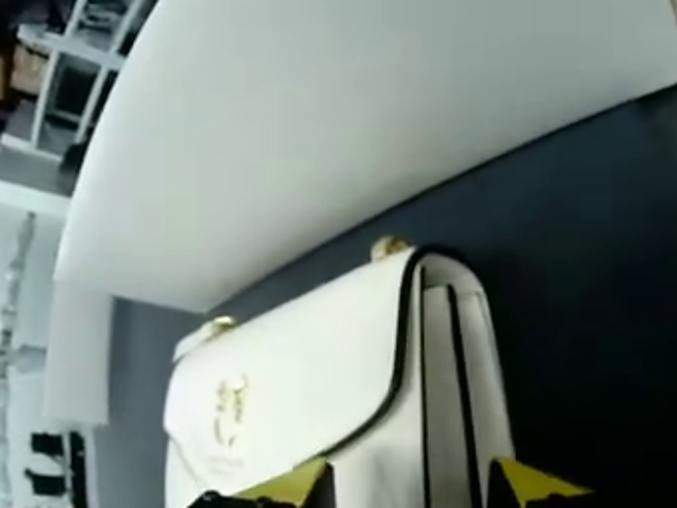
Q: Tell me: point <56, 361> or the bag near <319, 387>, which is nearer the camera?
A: The bag near <319, 387>
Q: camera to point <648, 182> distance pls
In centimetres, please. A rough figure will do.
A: About 12 cm
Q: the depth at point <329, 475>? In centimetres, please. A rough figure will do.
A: About 10 cm
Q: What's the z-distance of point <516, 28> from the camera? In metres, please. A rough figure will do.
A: About 0.11 m
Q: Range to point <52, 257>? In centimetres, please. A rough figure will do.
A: About 307 cm
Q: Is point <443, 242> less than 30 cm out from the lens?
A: Yes
